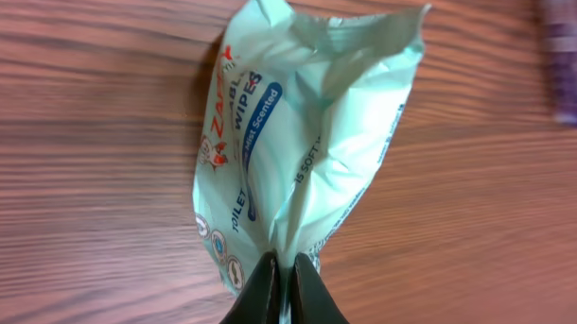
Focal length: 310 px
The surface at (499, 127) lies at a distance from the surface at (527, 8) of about 8 centimeters.
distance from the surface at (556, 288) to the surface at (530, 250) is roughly 7 centimeters
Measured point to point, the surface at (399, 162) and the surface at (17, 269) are 22 centimeters apart.
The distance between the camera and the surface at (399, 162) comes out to 20 centimeters.
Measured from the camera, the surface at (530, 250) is 28 centimeters away.
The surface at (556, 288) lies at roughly 31 centimeters from the camera.
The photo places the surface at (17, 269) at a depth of 15 centimeters.
